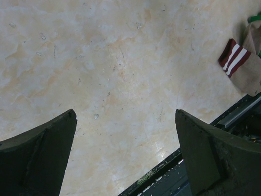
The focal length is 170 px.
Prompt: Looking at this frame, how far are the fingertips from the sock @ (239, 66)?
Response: The sock @ (239, 66) sits 14.3 in from the gripper's fingertips.

